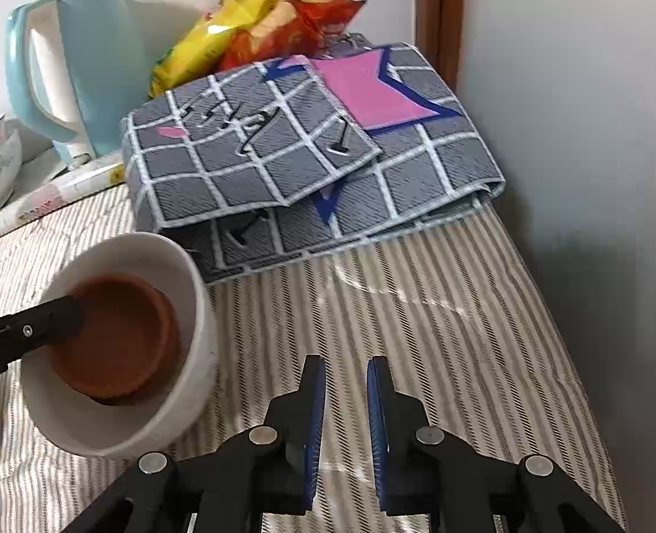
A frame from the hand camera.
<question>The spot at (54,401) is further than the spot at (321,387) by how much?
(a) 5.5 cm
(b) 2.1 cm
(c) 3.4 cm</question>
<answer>c</answer>
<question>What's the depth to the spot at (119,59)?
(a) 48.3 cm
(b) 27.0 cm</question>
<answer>b</answer>
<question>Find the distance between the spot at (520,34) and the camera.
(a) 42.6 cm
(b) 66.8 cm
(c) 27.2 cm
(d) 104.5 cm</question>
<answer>c</answer>
